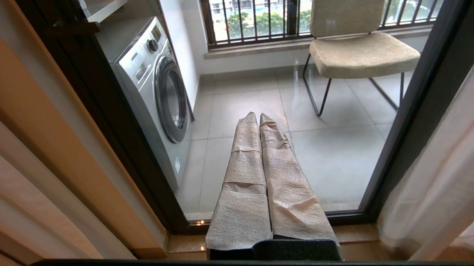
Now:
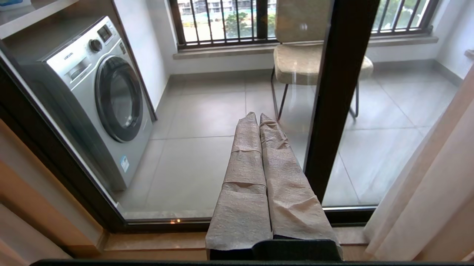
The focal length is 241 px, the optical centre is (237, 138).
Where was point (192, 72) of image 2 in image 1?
[222, 72]
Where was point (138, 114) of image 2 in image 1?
[185, 114]
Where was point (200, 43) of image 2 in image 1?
[230, 42]
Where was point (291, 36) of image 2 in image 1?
[327, 30]
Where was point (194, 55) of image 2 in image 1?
[225, 54]
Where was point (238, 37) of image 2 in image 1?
[269, 34]
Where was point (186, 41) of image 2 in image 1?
[216, 40]
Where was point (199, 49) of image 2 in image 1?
[229, 48]
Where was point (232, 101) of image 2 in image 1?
[267, 98]
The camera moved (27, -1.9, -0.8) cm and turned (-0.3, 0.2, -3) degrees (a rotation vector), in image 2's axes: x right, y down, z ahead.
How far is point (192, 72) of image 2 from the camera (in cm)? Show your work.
Same point in image 1: (222, 72)
Lens distortion: small
Without the rotation = (222, 72) rotated by (0.3, -0.2, 3) degrees = (225, 70)
Shift in x = 225 − 192 = 33 px
Pixels from centre = 225 − 237 = -12 px
Depth = (focal length × move right − pixels from centre × move ahead) / shift = (241 × 27 − (-12) × (-0.8)) / 33 = (6507 − 9.6) / 33 = 6497.4 / 33 = 196.9 cm
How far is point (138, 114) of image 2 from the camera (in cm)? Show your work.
Same point in image 1: (185, 114)
Lens distortion: small
Without the rotation = (185, 114) rotated by (0.3, -0.2, 3) degrees = (185, 110)
Shift in x = 185 − 138 = 47 px
Pixels from centre = 185 − 237 = -52 px
Depth = (focal length × move right − pixels from centre × move ahead) / shift = (241 × 27 − (-52) × (-0.8)) / 47 = (6507 − 41.6) / 47 = 6465.4 / 47 = 137.6 cm
